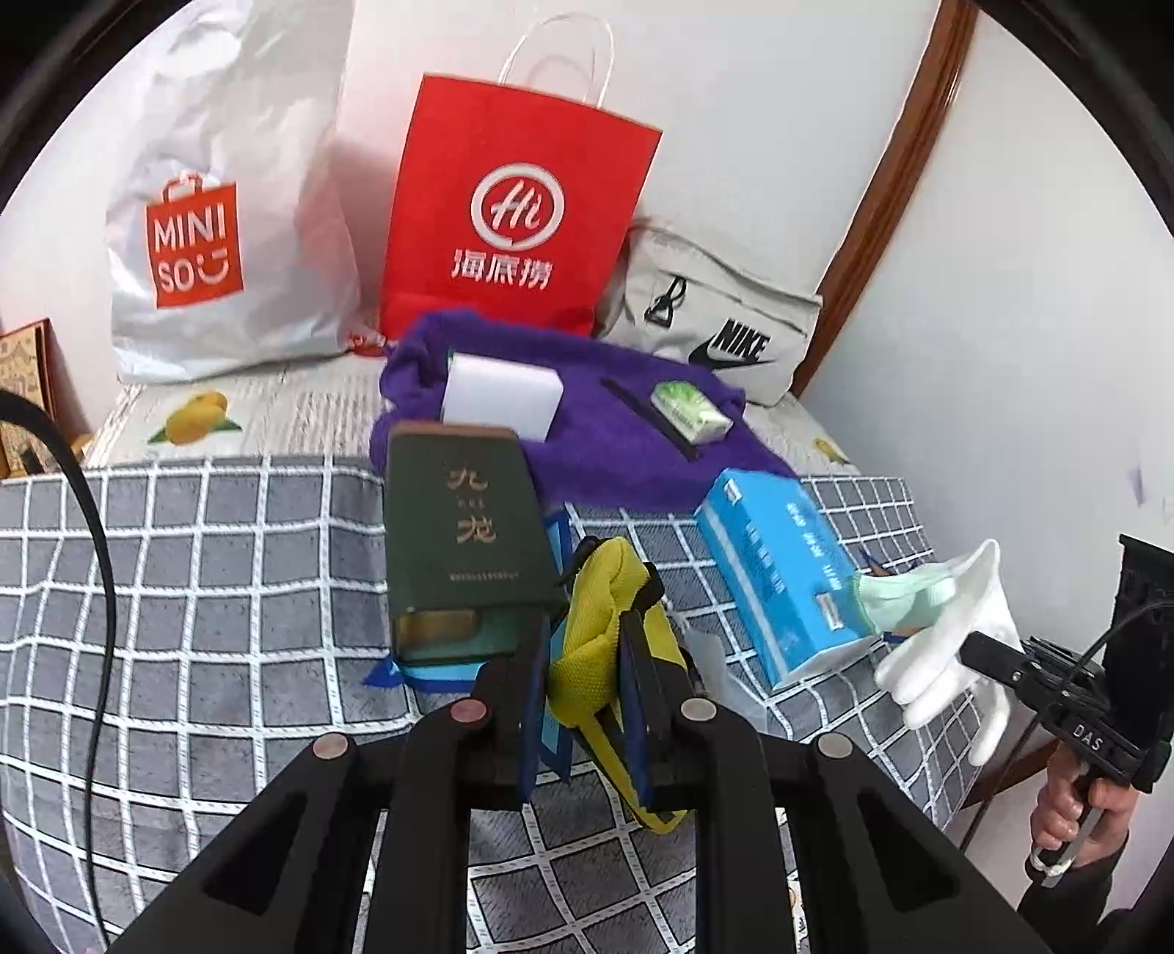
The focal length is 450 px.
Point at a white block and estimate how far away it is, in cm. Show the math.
Position in the image: (495, 392)
Edge pixels: (446, 387), (557, 407)
Size in the image = sqrt((557 - 446)^2 + (407 - 387)^2) = 113 px
Real size ≈ 8.3 cm
Depth = focal length * real size / size in the image = 450 * 8.3 / 113 = 33.1 cm
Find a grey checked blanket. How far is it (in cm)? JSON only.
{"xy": [246, 568], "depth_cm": 20.2}
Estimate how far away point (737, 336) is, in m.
0.502
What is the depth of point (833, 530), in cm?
42.9
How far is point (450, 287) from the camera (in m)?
0.389
